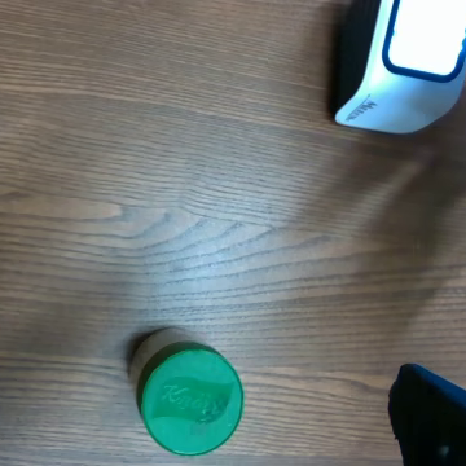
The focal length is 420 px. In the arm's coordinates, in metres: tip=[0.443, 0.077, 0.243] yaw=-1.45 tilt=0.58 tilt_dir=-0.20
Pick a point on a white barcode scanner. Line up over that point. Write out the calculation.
White barcode scanner: pixel (408, 38)
Spot straight below the gripper: (121, 304)
Error right in the image ≈ 0.211 m
Error up in the image ≈ 0.210 m
Image right, in the arm's axes = (cos(yaw), sin(yaw)) = (cos(-1.45), sin(-1.45)) = (0.121, -0.993)
Image up, in the arm's axes = (-sin(yaw), cos(yaw)) = (0.993, 0.121)
Move = error right × image right + error up × image up = 0.211 × (0.121, -0.993) + 0.210 × (0.993, 0.121) = (0.234, -0.184) m
Target = tip + move = (0.443, 0.077) + (0.234, -0.184) = (0.677, -0.107) m
Distance to move = √(0.234² + (-0.184)²) = 0.298 m
Lined up before moving (within 0.02 m)? 0.298 ≥ 0.02, so no
